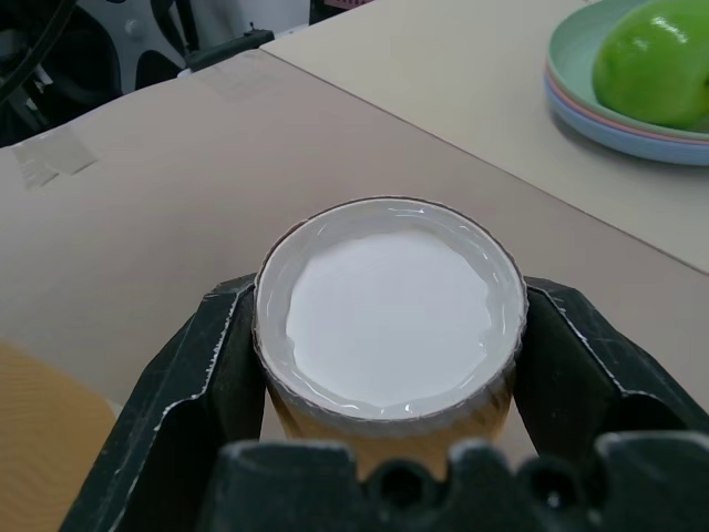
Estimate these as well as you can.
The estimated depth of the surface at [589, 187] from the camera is 29.0cm.
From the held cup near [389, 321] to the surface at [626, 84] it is 27.6cm.
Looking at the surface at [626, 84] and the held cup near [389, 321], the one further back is the surface at [626, 84].
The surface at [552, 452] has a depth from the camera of 7.1cm.
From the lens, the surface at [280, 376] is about 7.5cm away.
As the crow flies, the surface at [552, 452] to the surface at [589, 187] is 26.6cm.
